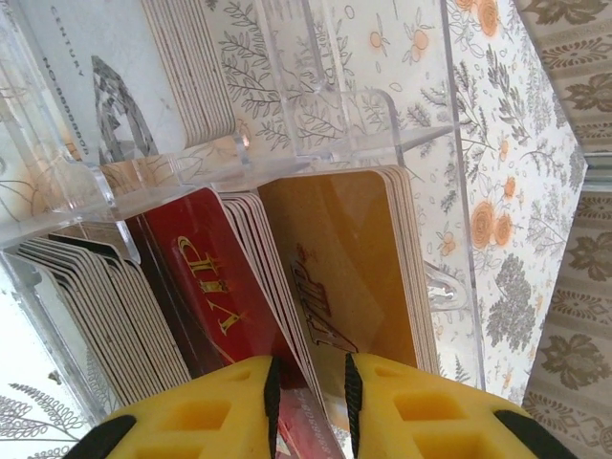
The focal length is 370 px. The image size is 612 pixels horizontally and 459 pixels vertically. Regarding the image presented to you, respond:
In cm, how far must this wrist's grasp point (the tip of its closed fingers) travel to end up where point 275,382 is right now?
1.2

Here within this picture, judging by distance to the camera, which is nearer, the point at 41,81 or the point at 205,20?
the point at 41,81

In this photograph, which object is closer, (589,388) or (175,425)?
(175,425)

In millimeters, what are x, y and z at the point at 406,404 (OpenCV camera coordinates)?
(19, 33, 71)

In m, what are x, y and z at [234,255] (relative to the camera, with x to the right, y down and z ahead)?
(-0.015, 0.005, 0.076)

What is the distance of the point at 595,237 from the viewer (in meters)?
0.501

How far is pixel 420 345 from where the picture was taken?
0.084 metres

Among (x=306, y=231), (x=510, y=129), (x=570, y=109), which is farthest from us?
(x=570, y=109)

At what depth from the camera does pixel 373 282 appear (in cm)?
8.3

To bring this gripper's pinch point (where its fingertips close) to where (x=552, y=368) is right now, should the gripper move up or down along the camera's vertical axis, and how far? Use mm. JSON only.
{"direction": "down", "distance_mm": 144}

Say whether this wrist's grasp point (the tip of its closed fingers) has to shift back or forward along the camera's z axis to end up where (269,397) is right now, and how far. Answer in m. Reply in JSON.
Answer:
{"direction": "back", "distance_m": 0.019}

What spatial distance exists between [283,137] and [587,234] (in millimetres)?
518

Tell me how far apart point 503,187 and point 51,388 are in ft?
1.119

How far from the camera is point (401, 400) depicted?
70mm

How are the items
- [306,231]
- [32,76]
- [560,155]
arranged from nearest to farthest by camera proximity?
[306,231], [32,76], [560,155]

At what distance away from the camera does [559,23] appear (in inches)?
13.37

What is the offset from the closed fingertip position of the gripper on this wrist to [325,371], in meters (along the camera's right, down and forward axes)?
(0.003, 0.004, 0.010)

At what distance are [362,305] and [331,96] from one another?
13.5cm

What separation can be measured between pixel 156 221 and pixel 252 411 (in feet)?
0.151

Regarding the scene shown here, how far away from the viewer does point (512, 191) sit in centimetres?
34.0

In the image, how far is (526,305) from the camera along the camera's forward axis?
395mm

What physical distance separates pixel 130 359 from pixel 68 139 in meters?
0.079

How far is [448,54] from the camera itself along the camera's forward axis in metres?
0.252

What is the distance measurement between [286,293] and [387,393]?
32mm

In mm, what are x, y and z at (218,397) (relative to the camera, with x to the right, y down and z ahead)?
(-17, 32, 70)

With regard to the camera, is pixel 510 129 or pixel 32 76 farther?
pixel 510 129

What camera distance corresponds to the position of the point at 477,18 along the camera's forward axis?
0.270 m
